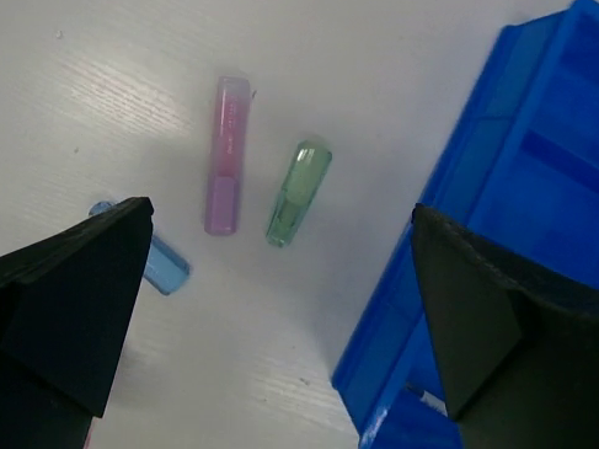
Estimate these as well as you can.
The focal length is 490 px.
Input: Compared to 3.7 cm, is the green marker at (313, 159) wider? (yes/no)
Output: no
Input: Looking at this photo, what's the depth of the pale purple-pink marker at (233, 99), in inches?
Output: 13.9 in
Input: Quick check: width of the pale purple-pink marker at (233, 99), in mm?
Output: 23 mm
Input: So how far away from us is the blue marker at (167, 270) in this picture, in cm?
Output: 34.9 cm
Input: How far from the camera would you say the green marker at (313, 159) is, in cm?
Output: 36.6 cm
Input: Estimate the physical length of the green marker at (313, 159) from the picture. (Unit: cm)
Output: 8.5 cm
